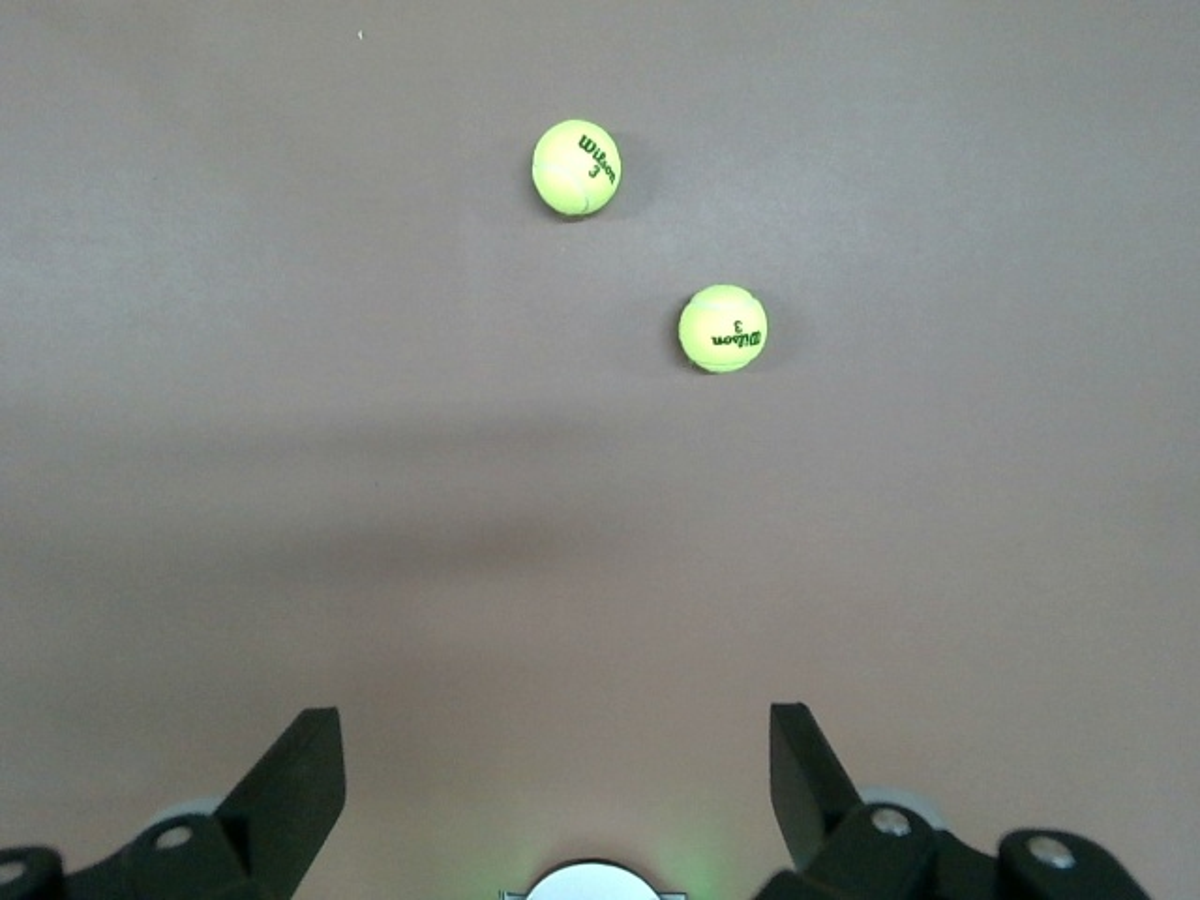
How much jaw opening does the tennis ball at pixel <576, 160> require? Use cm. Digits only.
6.4
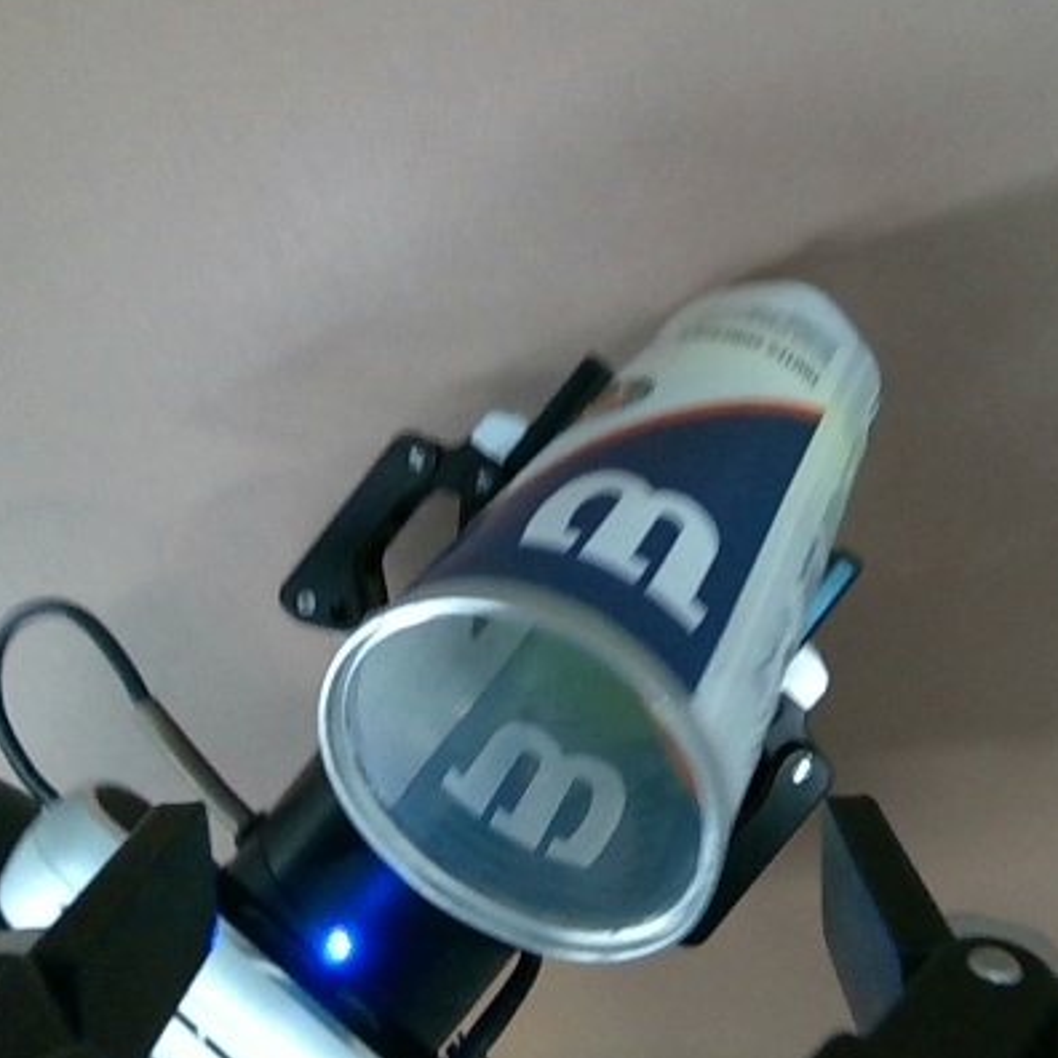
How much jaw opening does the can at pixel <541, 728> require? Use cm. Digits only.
6.5
